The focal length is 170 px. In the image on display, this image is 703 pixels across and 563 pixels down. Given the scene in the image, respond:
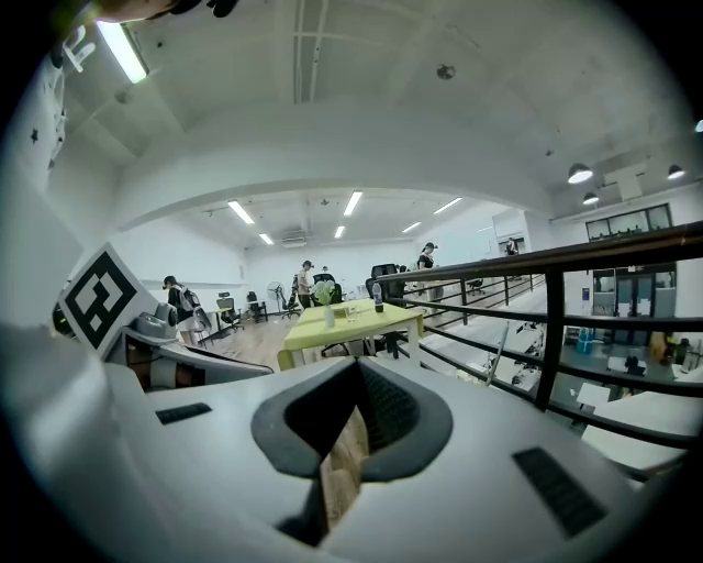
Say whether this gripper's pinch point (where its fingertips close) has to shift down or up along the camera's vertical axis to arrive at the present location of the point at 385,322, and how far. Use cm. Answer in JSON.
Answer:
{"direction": "down", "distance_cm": 20.2}

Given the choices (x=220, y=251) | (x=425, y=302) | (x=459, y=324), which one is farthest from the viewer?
(x=220, y=251)

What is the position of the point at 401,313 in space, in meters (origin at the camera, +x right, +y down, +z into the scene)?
(0.294, 0.235, 1.048)

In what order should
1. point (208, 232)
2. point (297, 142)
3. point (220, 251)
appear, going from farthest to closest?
point (220, 251)
point (208, 232)
point (297, 142)

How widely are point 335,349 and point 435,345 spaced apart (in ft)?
4.568

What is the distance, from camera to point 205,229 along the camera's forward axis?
370.8 cm

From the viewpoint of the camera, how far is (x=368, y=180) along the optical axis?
1816mm

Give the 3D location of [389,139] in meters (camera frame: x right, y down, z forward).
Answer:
(0.409, -1.722, 1.688)

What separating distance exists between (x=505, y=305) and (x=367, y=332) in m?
3.160

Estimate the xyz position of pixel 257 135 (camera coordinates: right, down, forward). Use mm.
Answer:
(-1116, -1606, 1367)

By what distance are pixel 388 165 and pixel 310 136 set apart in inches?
38.36

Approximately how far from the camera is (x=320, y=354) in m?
2.227

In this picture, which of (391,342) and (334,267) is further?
(334,267)

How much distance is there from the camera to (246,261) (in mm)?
5557

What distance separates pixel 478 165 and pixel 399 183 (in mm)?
1613

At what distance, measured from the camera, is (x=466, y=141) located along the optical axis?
1879 mm

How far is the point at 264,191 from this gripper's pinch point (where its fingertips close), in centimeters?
212.9

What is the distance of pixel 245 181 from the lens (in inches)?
56.32

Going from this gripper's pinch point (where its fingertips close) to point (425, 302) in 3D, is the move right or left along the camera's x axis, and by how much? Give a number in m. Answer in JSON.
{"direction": "right", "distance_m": 0.483}

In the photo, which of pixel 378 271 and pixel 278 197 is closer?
pixel 378 271

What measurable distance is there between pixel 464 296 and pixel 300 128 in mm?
3031

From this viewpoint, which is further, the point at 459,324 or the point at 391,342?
the point at 459,324

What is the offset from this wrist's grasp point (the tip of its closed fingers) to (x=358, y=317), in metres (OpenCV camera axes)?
(0.023, 0.220, 1.028)

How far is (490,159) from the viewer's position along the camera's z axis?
81.58 inches

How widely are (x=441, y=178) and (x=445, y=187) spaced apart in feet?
0.553

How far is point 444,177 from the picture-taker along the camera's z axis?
2000 millimetres

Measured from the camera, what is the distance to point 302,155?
1538 mm
